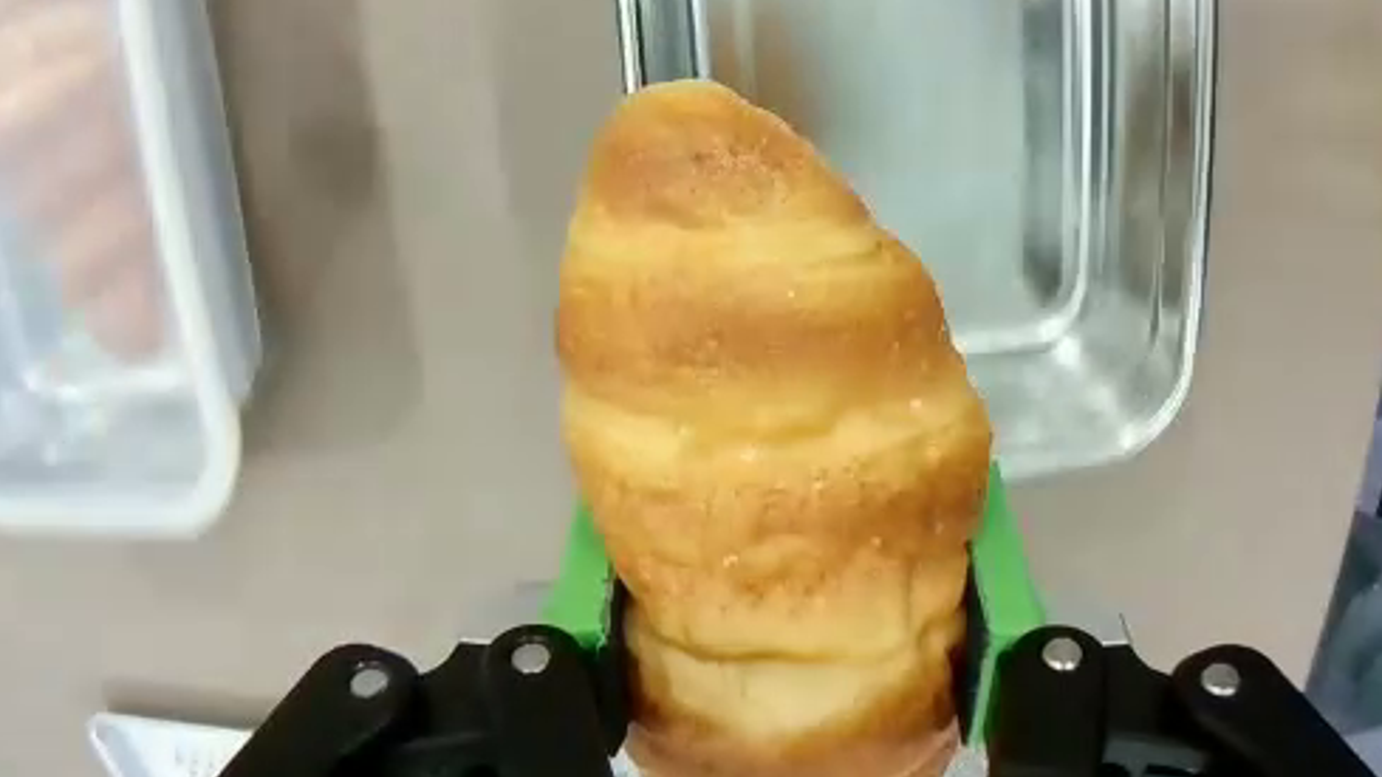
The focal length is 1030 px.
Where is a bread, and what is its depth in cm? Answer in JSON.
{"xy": [775, 416], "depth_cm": 10.6}
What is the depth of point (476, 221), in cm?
26.9
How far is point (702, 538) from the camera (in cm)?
10.5
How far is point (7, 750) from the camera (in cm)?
32.3
